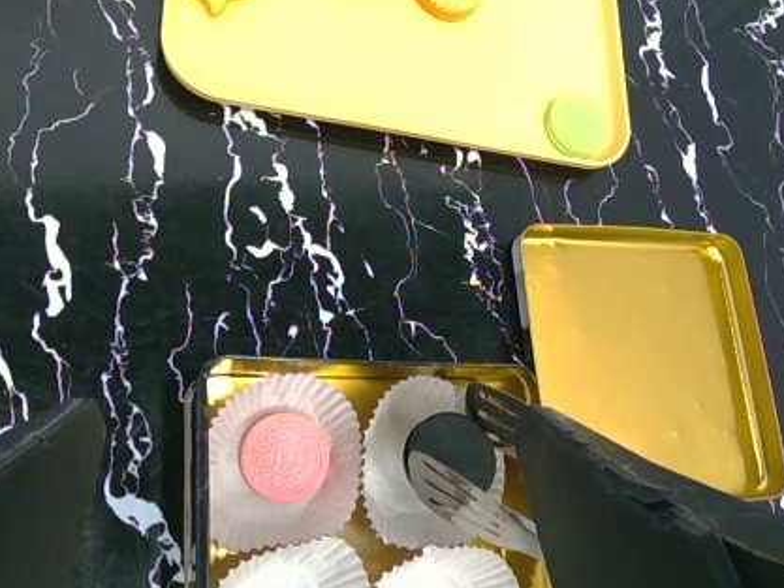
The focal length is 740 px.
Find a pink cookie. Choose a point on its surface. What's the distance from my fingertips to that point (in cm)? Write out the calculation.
Where the fingertips would meet: pixel (309, 425), depth ≈ 14.9 cm
Pink cookie: pixel (284, 455), depth ≈ 35.8 cm
Forward = object depth − fingertip depth = 35.8 − 14.9 = 20.9 cm
Right of the fingertips ≈ -1.5 cm
Down from the fingertips ≈ 4.2 cm
Distance = √(forward² + right² + down²) = √(20.9² + (-1.5)² + 4.2²) = 21.4 cm
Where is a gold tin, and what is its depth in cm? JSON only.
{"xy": [363, 371], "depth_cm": 36.1}
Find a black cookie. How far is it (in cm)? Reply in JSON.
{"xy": [452, 449], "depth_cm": 35.2}
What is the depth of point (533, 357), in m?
0.427
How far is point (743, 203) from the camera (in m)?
0.520
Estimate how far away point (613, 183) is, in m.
0.487
